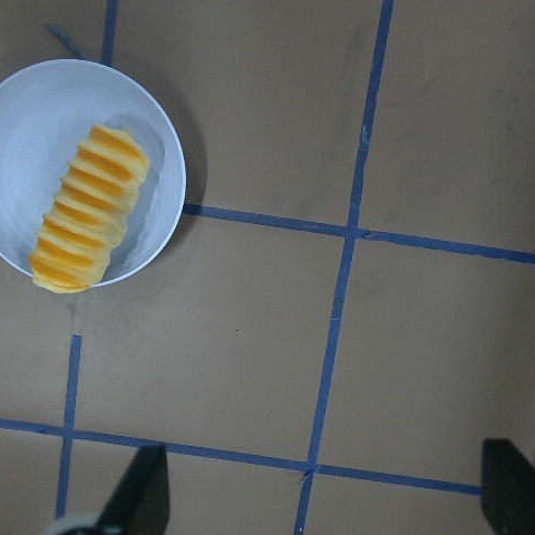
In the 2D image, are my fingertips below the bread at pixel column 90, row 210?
Yes.

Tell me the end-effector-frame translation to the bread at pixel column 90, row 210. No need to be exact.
Left 175 millimeters / up 75 millimeters / forward 286 millimeters.

